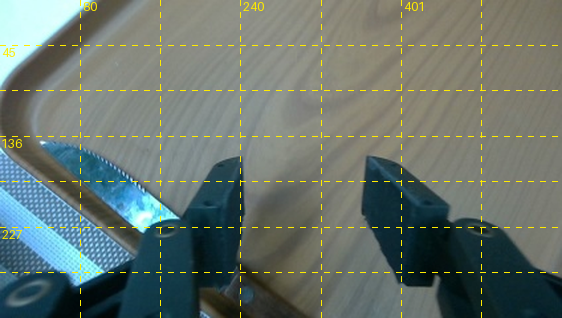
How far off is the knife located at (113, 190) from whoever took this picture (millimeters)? 128 mm
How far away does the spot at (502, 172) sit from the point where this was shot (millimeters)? 143 mm
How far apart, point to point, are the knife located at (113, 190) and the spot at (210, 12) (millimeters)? 107 mm
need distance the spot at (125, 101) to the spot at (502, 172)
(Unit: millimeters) 193 mm
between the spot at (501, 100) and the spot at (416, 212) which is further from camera the spot at (501, 100)
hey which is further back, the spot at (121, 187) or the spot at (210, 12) the spot at (210, 12)
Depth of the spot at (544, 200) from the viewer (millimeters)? 141 mm
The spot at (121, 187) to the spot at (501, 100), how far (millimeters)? 199 mm
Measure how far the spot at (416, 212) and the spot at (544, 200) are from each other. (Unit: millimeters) 119 mm
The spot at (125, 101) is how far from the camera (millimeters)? 142 mm
